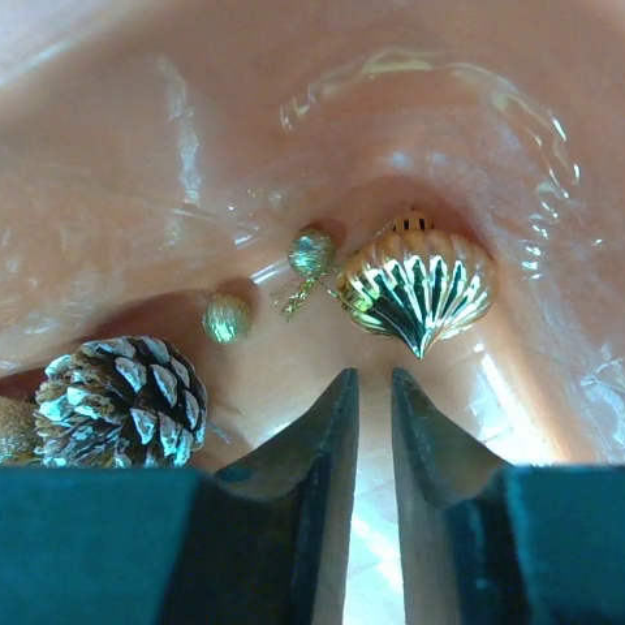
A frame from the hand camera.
Q1. Suppose an object were set at the exact midpoint of the small gold bead seen at (225,319) and the gold shell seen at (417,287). Would it show up left of the small gold bead seen at (225,319) in the image?
A1. no

Q2. Would shoving the gold shell rightward bring it closer to the middle of the picture?
A2. no

Q3. Suppose the frosted pinecone were carried across to the other side of the gripper. Would the gripper then be to the right of it, as the camera sees it?
A3. no

Q4. Would turning the camera right swing it toward or away from the frosted pinecone?
A4. away from

Q5. To separate the small gold bead seen at (225,319) from the gripper, is it good advice to move the small gold bead seen at (225,319) toward the camera image's left?
A5. yes

